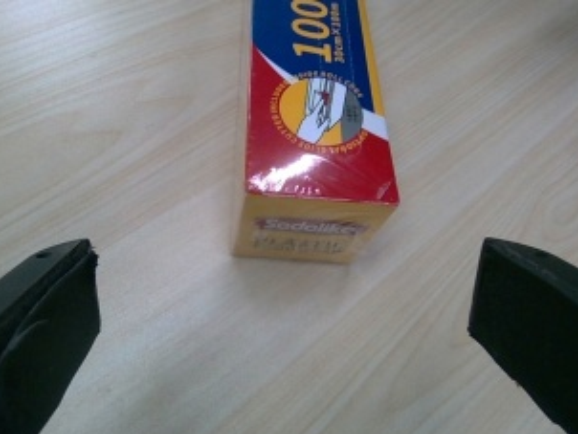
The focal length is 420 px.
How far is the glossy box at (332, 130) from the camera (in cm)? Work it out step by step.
Physical size ≈ 5.0 cm
Edges: (247, 125), (387, 134)
Apparent size = √((387 - 247)² + (134 - 125)²) = 140 px
Distance = focal length · physical size / apparent size = 420 · 5.0 / 140 = 15.0 cm
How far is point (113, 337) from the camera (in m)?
0.158
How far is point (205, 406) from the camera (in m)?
0.151
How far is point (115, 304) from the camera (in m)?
0.163
